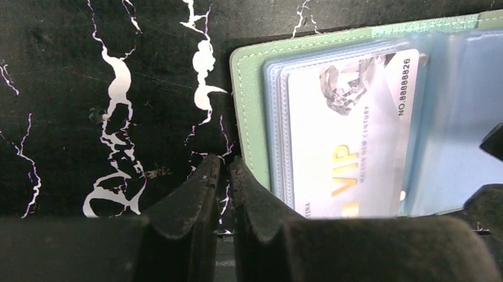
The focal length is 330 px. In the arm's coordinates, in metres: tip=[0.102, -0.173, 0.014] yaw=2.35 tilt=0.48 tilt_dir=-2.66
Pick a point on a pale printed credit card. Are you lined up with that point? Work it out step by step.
Pale printed credit card: at (349, 93)
Going straight down, the gripper lands at: (222, 161)
Offset right in the image ≈ 0.050 m
Offset up in the image ≈ 0.035 m
Image right, in the arm's axes = (cos(yaw), sin(yaw)) = (cos(2.35), sin(2.35)) = (-0.703, 0.711)
Image up, in the arm's axes = (-sin(yaw), cos(yaw)) = (-0.711, -0.703)
Move = offset right × image right + offset up × image up = 0.050 × (-0.703, 0.711) + 0.035 × (-0.711, -0.703) = (-0.060, 0.011) m
New position = tip + move = (0.102, -0.173) + (-0.060, 0.011) = (0.042, -0.162) m
Length of the move = √((-0.060)² + 0.011²) = 0.061 m
Lined up (within 0.02 m)? 0.061 ≥ 0.02, so no
